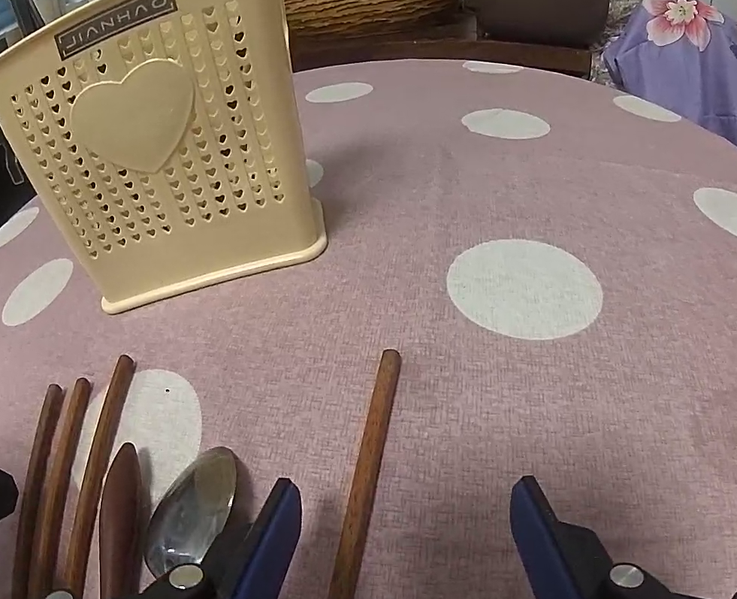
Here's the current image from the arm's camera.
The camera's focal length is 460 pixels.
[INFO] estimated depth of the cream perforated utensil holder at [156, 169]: 18.7 centimetres
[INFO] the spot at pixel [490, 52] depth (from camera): 62.8 centimetres
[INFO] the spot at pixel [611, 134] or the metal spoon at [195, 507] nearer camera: the metal spoon at [195, 507]
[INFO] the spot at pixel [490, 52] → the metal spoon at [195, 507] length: 71.3 centimetres
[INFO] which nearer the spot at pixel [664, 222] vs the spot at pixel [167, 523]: the spot at pixel [167, 523]
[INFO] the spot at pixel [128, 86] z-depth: 15.7 centimetres
